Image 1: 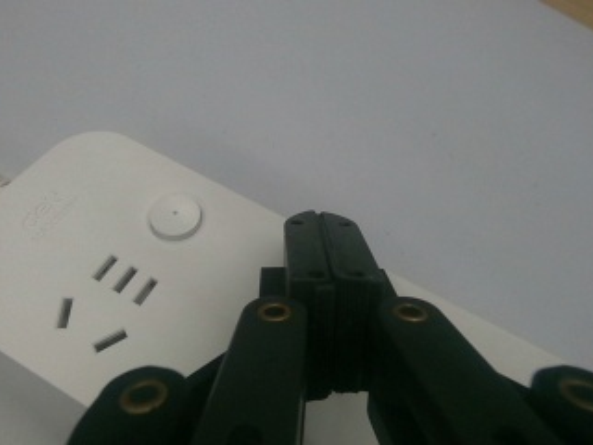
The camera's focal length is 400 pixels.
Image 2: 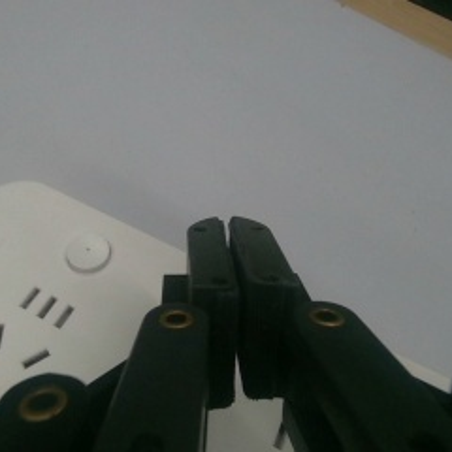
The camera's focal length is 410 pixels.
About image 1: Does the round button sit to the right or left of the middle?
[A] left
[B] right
A
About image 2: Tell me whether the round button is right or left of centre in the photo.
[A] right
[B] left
B
